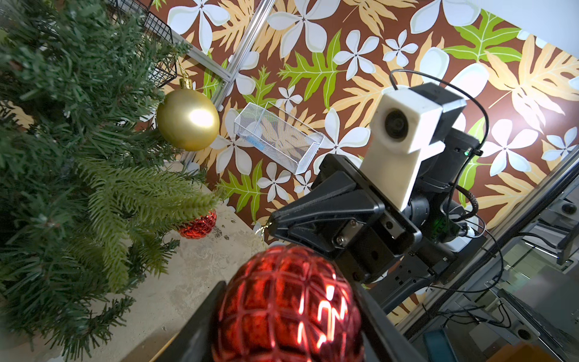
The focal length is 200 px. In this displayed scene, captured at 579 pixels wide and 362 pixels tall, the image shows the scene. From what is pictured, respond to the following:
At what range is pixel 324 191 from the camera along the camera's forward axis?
16.2 centimetres

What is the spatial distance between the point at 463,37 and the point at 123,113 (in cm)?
83.8

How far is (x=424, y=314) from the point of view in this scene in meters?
0.644

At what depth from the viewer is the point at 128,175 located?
0.557ft

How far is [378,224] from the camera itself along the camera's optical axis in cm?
17.2

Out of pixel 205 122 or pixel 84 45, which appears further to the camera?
pixel 205 122

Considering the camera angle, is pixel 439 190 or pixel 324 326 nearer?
pixel 324 326

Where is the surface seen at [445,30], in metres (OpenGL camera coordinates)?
(0.460, 0.417, -0.600)

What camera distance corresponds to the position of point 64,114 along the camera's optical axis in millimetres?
158

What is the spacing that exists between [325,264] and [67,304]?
0.202 m

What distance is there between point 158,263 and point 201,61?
64.6cm

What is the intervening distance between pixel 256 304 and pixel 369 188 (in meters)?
0.140

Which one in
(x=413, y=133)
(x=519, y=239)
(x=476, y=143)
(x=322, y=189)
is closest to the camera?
(x=413, y=133)

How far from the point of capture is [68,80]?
130 mm

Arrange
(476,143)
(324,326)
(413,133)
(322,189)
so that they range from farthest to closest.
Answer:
(476,143)
(322,189)
(413,133)
(324,326)

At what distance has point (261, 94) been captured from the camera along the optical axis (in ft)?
2.610

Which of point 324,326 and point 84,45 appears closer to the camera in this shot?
point 324,326

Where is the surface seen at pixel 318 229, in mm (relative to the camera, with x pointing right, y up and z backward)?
(25, -39, -176)

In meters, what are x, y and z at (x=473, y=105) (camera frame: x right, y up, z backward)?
(0.535, 0.205, -0.593)

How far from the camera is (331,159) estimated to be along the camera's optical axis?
196 mm

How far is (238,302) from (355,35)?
0.818 meters

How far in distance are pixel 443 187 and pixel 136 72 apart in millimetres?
311

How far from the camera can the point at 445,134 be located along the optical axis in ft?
0.477
